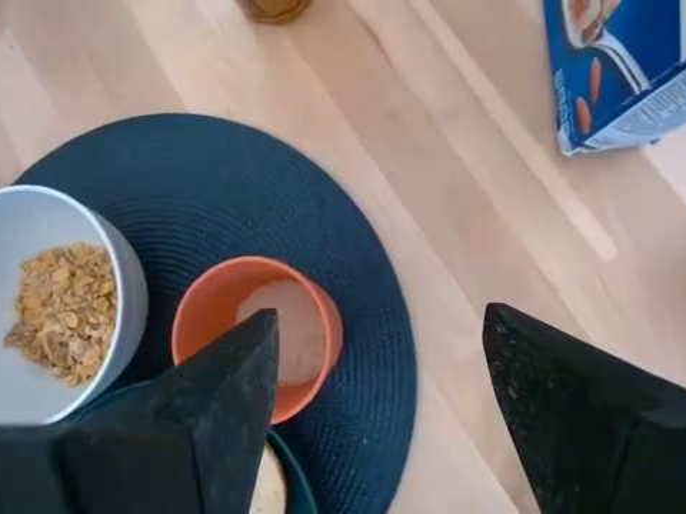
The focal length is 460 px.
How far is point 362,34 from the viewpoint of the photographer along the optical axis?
0.336 metres

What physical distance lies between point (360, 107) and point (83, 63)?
0.238m

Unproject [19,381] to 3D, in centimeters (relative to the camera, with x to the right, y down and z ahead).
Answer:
(-22.1, 8.5, 30.7)

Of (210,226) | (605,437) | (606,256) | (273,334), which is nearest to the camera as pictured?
(605,437)

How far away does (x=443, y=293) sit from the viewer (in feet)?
1.009

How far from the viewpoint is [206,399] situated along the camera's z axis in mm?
65

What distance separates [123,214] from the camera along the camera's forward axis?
34.9 cm

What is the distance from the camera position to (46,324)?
1.049 ft

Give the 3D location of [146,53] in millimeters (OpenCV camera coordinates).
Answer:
(-158, -164, 365)

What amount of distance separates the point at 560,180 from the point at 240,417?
28.7 cm

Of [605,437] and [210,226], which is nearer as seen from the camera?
[605,437]

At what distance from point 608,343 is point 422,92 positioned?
0.670 feet

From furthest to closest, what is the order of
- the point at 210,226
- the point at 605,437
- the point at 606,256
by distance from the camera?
1. the point at 210,226
2. the point at 606,256
3. the point at 605,437

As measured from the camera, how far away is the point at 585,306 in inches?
11.52

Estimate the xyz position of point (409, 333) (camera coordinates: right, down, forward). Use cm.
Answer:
(4.4, 5.0, 30.6)

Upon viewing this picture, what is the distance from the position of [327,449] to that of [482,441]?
3.91 inches

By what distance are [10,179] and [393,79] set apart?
0.322 metres

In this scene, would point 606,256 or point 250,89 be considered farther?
point 250,89

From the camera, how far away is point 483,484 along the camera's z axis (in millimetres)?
291

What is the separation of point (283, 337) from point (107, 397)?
12.9 cm

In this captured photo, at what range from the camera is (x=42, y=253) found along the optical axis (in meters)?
0.326

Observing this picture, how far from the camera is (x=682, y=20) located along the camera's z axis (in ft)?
0.614

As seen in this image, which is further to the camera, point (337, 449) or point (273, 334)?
point (337, 449)
